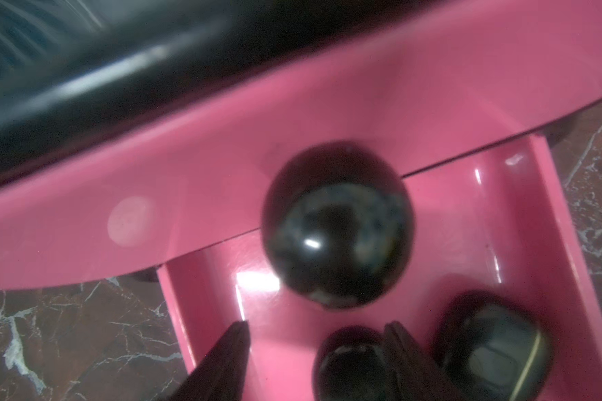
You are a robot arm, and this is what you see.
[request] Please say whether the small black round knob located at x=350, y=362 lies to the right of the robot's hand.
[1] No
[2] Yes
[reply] 2
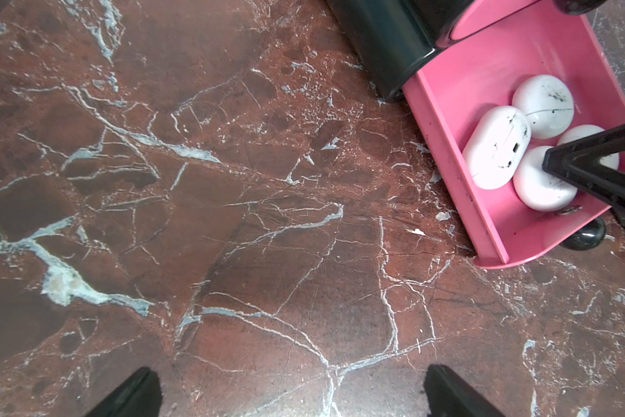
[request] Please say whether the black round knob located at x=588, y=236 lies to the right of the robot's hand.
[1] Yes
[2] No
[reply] 1
